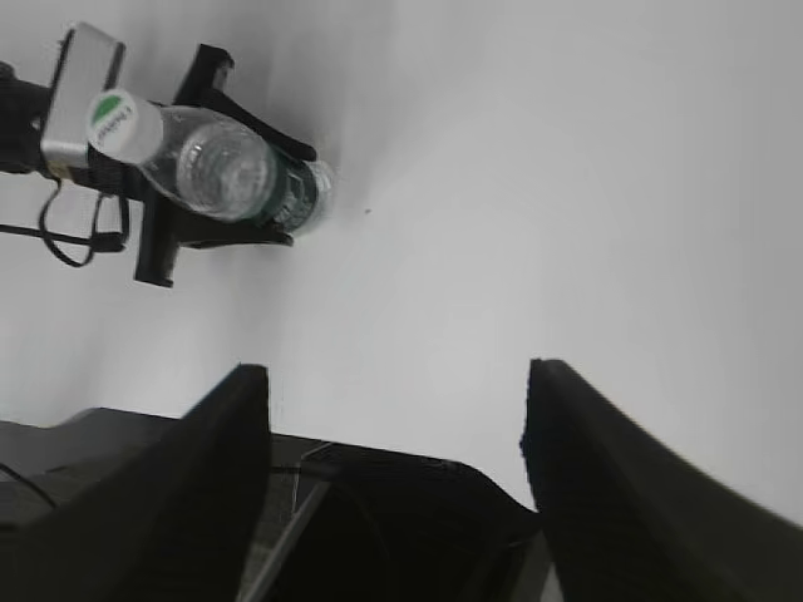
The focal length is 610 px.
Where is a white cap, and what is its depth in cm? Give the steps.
Position in the image: (123, 124)
Edges: (110, 155), (138, 98)
Size in the image = √((138 − 110)² + (155 − 98)²) = 64 px
Real size ≈ 3.2 cm
Distance from the camera = focal length × real size ÷ size in the image = 610 × 3.2 ÷ 64 = 30.5 cm
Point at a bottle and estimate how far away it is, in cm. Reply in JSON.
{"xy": [280, 193], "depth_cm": 38.5}
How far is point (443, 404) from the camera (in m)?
0.42
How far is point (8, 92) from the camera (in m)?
0.39
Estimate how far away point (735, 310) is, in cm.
35.8
